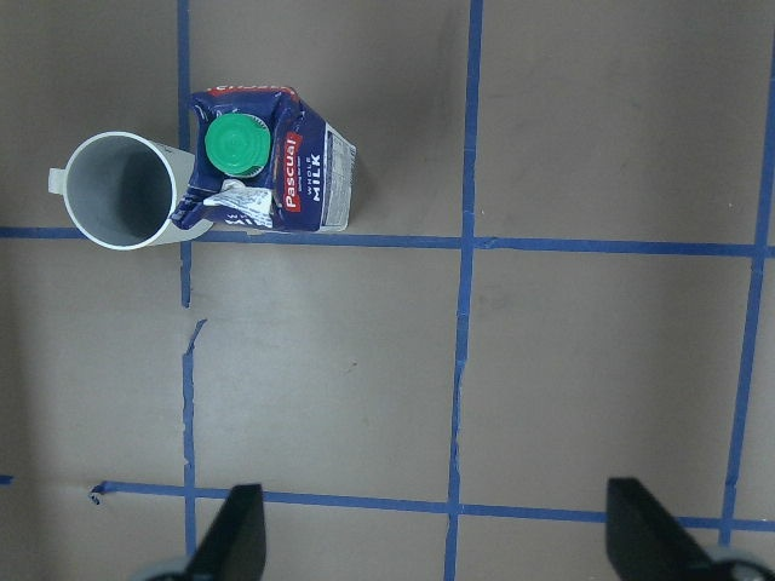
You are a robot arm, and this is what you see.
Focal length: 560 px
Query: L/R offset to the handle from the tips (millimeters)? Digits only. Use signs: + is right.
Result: -256
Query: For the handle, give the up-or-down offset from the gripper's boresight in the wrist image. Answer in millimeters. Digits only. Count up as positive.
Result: 114
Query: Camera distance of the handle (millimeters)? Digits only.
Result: 407
